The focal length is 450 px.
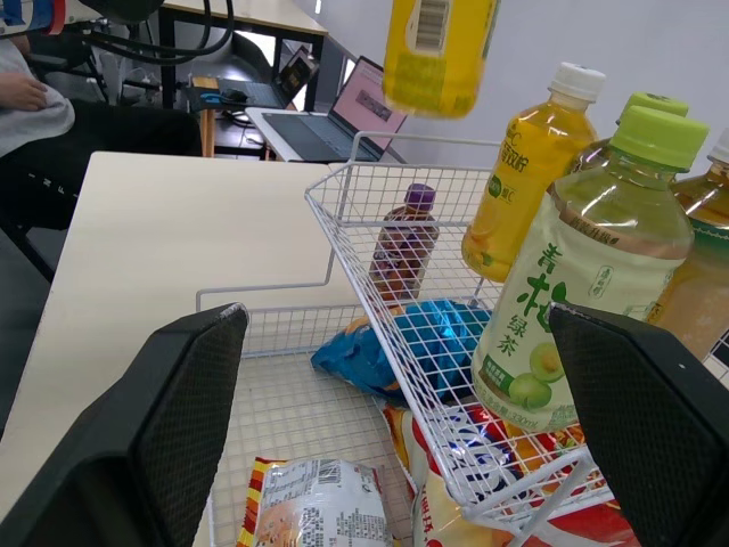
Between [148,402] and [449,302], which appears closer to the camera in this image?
[148,402]

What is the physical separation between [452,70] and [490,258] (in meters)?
0.129

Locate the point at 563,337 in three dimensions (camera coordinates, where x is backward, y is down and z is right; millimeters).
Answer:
(-98, 14, 43)

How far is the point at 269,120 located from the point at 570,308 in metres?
1.308

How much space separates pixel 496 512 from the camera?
168 mm

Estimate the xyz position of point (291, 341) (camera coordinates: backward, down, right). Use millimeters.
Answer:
(-438, 64, -75)

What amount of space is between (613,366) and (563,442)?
0.217m

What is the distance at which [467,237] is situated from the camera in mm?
334

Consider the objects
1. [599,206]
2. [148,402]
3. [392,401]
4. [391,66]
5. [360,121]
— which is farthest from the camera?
[360,121]

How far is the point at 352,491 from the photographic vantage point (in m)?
0.281

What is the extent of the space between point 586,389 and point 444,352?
262mm

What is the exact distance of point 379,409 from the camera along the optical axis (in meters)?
0.362

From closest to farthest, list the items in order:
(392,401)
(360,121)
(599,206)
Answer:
(599,206), (392,401), (360,121)

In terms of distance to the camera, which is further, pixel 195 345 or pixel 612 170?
pixel 612 170

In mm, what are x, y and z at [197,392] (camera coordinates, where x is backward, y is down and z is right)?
(-73, 19, -28)

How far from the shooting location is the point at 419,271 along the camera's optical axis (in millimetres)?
472

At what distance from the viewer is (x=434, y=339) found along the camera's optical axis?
0.346 meters

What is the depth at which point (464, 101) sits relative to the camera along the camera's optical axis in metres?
0.269

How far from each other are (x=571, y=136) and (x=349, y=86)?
1189 mm

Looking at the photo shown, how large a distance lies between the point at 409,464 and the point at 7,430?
288 mm

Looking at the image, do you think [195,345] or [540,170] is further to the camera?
[540,170]

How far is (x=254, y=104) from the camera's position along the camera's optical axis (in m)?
1.608

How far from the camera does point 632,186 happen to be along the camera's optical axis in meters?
0.173
